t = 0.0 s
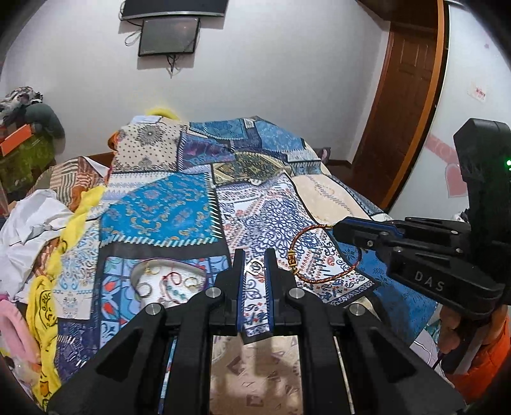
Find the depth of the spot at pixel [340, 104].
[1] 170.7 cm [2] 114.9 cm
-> 1
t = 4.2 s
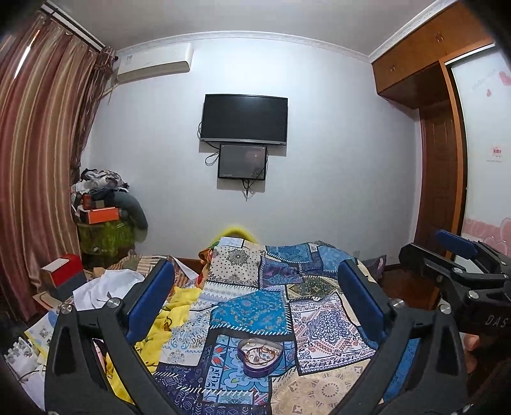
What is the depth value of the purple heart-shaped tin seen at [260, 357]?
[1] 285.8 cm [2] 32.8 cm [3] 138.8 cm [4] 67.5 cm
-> 2
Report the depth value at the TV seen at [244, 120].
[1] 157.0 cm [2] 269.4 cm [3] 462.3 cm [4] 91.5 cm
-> 1
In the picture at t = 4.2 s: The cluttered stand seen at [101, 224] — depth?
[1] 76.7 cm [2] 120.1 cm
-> 2
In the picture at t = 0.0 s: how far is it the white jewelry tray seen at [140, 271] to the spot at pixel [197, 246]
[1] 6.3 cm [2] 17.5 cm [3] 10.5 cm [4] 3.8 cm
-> 3
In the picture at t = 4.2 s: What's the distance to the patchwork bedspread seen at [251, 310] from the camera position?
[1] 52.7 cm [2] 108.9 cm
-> 1
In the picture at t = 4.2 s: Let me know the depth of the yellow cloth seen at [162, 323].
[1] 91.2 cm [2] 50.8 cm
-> 2
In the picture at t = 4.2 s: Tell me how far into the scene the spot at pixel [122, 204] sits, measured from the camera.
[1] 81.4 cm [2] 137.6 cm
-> 2
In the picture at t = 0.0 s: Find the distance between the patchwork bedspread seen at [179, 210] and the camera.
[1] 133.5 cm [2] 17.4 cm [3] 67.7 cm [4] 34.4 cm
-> 4
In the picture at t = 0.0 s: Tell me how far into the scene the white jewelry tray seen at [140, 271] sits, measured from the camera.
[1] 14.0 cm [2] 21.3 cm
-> 2
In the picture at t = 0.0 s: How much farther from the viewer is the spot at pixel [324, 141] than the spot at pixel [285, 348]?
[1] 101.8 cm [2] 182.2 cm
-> 2
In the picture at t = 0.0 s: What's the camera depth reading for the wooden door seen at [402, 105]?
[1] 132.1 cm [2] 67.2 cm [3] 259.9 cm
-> 1
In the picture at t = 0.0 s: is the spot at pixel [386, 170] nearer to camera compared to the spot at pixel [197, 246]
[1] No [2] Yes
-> 1
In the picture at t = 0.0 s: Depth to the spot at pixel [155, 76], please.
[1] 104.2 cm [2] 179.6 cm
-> 1
